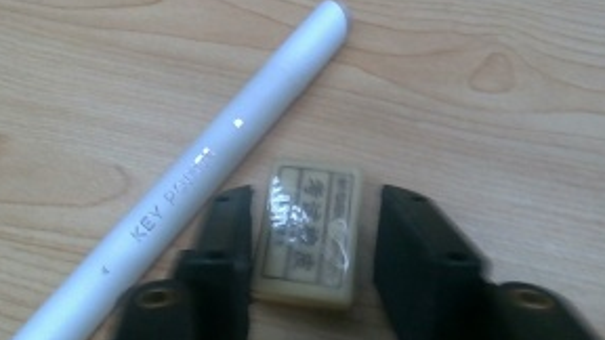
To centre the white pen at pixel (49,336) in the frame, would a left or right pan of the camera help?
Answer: left
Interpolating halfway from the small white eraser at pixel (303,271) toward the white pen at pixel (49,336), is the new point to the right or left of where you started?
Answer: left
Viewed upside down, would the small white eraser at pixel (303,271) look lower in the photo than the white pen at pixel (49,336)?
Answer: yes
